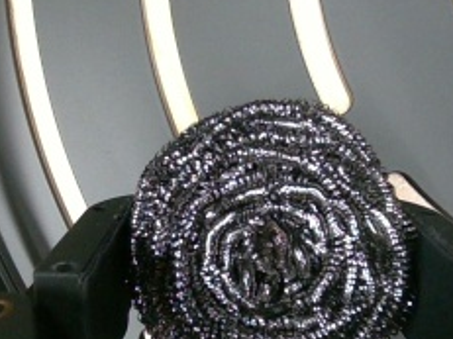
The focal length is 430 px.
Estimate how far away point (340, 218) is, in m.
0.07
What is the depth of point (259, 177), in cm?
6.9
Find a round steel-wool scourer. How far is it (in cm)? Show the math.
Position in the image: (271, 228)
Endpoints: (134, 249), (406, 249)
Apparent span = 406 - 134 = 272 px
Real span ≈ 4.6 cm
Distance = focal length * real span / apparent span = 430 * 4.6 / 272 = 7.3 cm
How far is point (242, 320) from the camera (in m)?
0.07
